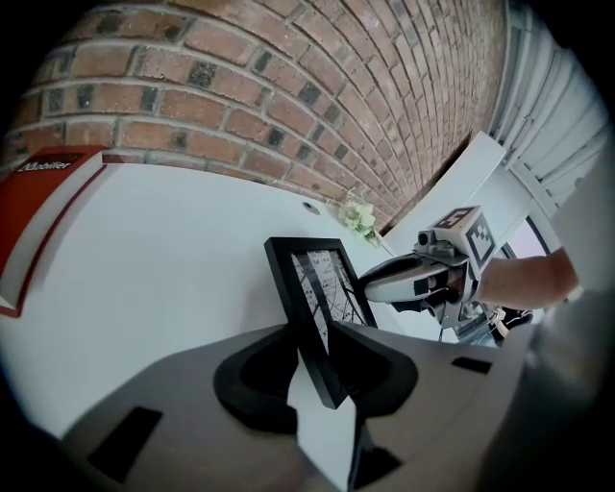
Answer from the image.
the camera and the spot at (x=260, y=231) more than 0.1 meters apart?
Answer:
Yes.
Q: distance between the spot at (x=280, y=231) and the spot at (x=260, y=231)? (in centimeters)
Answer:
3.9 centimeters.
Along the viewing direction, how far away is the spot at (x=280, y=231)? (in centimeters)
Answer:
25.1 centimeters.
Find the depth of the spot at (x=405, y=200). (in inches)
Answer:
37.9 inches.
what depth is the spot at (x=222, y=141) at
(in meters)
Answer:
0.215 meters.
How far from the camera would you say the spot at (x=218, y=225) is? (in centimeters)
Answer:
17.9 centimeters.
